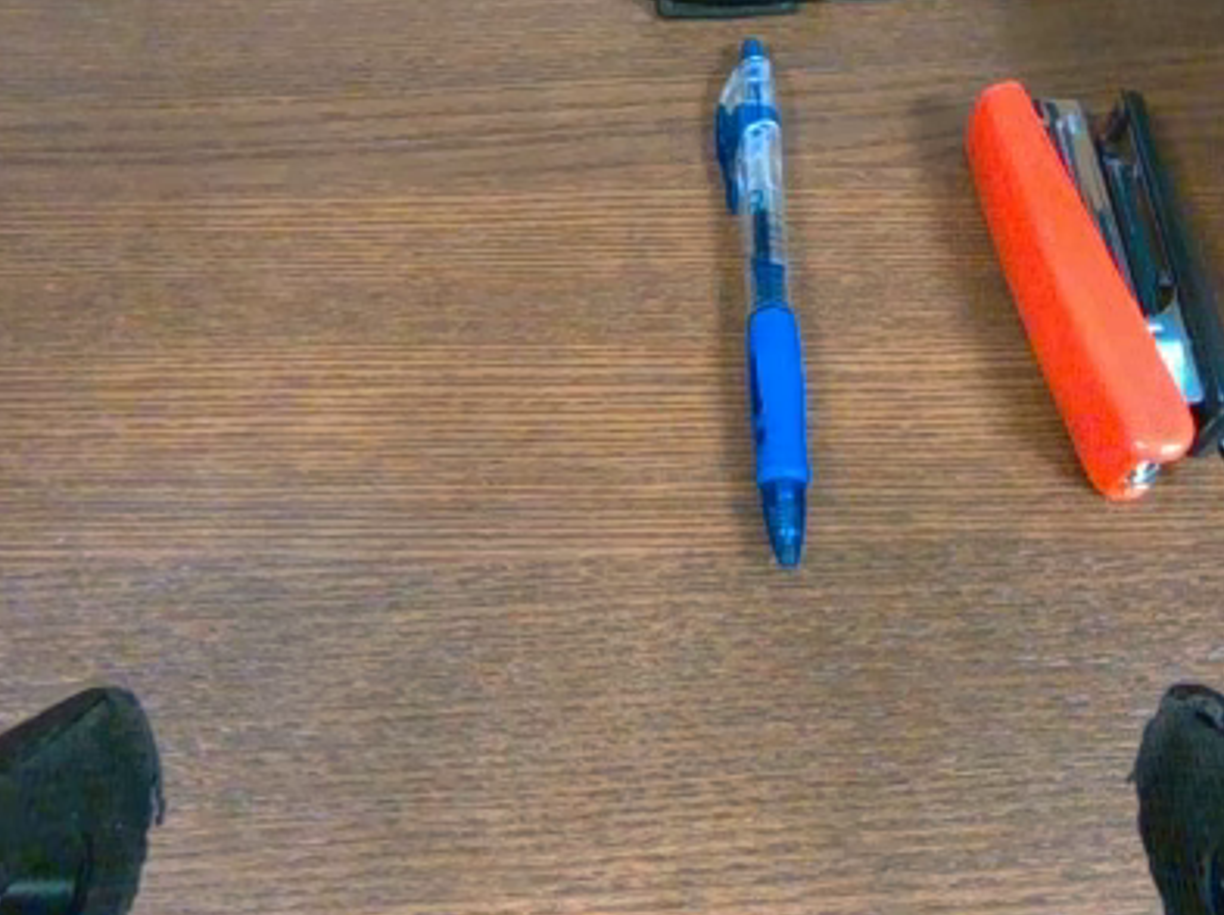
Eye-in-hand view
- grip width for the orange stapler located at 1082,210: 4 cm
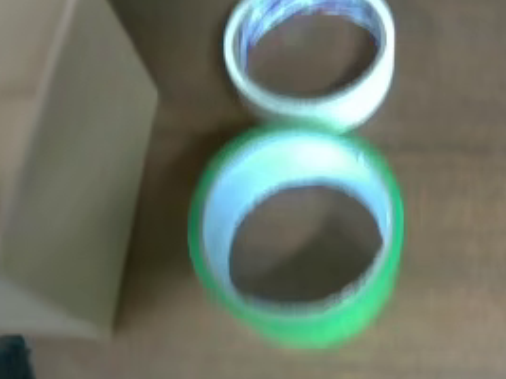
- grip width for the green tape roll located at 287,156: 9 cm
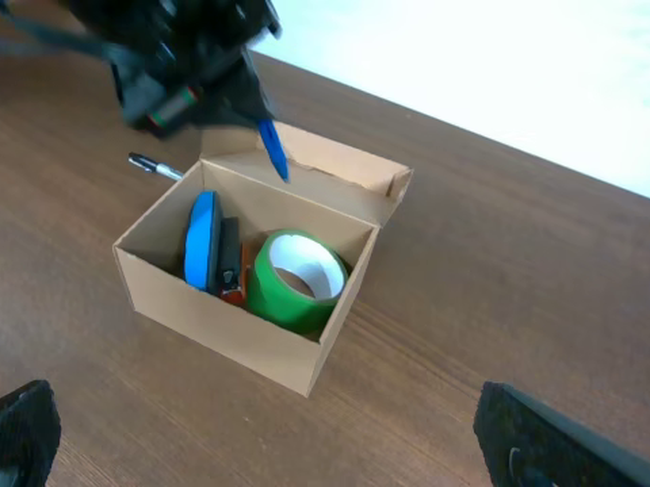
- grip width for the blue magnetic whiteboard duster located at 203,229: 3 cm
